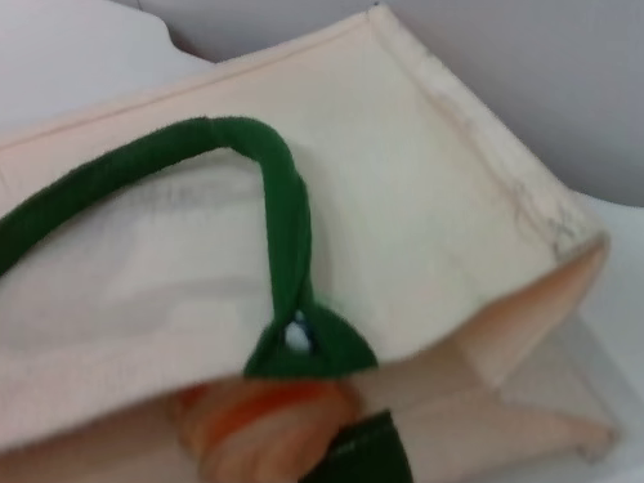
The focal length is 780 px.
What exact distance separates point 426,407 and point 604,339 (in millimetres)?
70

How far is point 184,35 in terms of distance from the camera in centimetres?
57.3

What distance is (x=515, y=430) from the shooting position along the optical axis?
0.256m

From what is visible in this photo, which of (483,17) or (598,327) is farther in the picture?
(483,17)

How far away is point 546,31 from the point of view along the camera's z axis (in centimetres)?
35.1

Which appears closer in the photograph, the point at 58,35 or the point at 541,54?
the point at 541,54

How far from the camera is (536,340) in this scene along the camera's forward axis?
276 mm

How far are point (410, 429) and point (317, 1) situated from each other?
272mm

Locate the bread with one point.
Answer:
(264, 435)

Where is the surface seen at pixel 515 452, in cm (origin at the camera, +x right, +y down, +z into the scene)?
(6.3, 6.8, 25.1)

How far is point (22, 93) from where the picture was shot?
1.771 feet

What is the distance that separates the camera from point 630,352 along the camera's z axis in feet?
0.893

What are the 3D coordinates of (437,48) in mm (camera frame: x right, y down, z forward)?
(59, -99, 399)

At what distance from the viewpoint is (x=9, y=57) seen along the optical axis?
587mm

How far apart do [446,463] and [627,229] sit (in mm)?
133

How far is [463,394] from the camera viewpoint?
268 millimetres

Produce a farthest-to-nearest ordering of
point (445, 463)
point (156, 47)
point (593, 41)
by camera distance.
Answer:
point (156, 47)
point (593, 41)
point (445, 463)
